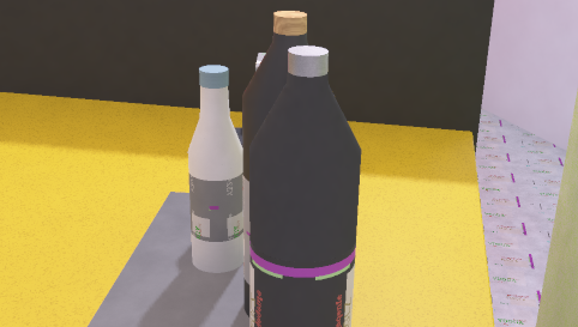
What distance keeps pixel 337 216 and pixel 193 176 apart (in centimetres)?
28.8

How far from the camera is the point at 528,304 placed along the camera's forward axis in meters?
2.459

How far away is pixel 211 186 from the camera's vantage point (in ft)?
2.662

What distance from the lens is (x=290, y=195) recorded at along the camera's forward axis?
0.554 m

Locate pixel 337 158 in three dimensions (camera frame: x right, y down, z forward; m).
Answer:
(0.036, -0.004, 0.552)

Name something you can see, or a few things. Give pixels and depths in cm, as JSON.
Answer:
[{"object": "bottle", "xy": [302, 244], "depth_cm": 56.9}]

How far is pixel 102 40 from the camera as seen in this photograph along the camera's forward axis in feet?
4.483

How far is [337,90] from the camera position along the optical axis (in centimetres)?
131.8

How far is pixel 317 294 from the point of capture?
588 mm

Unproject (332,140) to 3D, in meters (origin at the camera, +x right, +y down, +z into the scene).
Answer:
(0.033, -0.017, 0.552)

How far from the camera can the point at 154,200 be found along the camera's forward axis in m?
1.026

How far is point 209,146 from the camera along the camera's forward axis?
799mm
